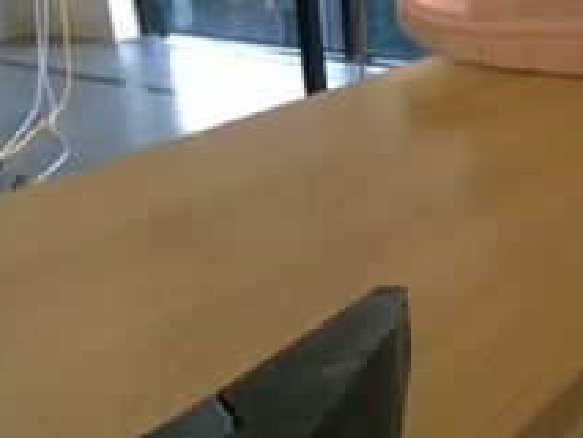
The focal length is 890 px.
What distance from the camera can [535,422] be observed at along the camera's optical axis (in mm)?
158

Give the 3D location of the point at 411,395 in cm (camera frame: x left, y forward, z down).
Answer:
(-2.3, 16.8, 3.3)

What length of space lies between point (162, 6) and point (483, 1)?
5125 millimetres

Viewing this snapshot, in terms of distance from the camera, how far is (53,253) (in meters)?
0.253

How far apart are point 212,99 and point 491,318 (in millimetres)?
4180

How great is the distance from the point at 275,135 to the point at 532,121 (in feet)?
0.317

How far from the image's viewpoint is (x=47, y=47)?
5415mm

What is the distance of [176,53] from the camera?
17.083 feet

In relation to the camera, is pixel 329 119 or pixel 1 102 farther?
pixel 1 102

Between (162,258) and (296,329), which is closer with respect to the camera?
(296,329)

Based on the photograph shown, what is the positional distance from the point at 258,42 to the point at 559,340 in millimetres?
4935

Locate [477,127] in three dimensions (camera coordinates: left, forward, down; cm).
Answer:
(-6.9, 32.5, -3.4)

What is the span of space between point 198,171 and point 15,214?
56mm

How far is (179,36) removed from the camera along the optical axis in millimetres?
5418

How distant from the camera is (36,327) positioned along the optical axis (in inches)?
8.52

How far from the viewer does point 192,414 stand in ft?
0.247

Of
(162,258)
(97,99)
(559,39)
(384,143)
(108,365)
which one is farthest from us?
(97,99)

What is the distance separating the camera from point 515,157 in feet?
0.953

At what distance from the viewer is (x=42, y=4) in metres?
5.464

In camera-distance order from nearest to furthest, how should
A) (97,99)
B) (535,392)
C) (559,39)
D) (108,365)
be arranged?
(535,392), (108,365), (559,39), (97,99)

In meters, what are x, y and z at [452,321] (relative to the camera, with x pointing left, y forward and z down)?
(-0.035, 0.193, 0.023)

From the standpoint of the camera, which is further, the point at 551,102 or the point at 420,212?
the point at 551,102

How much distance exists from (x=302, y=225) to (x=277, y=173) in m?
0.045
